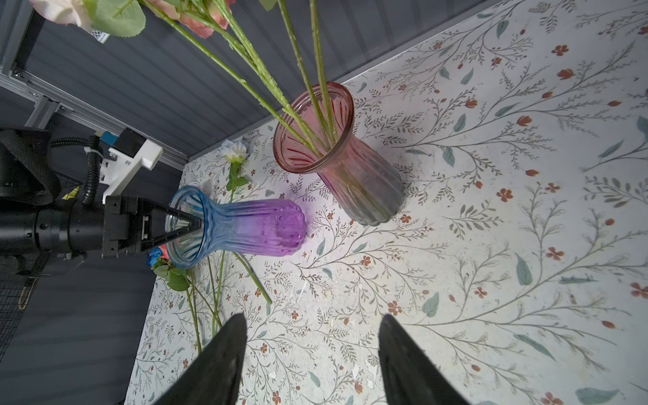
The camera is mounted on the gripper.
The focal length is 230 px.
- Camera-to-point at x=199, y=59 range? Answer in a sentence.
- Measured from the camera, the point at x=199, y=59 is 54.6 cm away.
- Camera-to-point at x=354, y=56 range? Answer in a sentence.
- Measured from the camera, the point at x=354, y=56 is 53.2 cm away.
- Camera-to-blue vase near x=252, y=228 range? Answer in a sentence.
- Measured from the camera, the blue vase near x=252, y=228 is 35.4 cm away.
